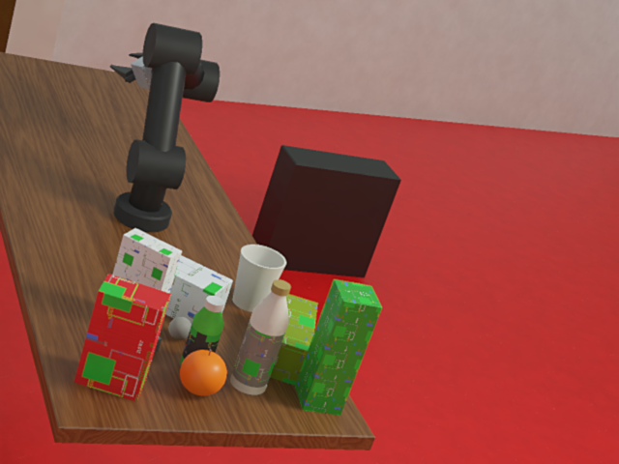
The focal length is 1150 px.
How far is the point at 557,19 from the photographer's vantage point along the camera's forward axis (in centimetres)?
599.5

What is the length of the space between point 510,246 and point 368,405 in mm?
1624

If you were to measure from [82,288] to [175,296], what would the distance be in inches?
6.54

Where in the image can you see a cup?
[256, 275]

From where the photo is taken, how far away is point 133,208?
7.543 ft

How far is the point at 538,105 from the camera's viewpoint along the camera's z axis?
6.256 m

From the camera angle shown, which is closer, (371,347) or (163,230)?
(163,230)

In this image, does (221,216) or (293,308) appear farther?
(221,216)

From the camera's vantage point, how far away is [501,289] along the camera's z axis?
425.8 cm

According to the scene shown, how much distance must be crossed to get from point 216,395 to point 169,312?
0.766 ft

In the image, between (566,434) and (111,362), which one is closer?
(111,362)

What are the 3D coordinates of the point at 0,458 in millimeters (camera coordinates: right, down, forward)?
(-691, 507, 2570)

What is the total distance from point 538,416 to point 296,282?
887mm

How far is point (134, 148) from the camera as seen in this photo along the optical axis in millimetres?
2272

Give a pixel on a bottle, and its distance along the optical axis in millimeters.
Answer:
(205, 328), 1862 millimeters

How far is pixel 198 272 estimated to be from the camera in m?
2.043

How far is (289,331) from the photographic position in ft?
6.469

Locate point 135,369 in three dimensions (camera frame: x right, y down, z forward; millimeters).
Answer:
(-265, 210, 1753)

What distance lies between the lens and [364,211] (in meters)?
3.835
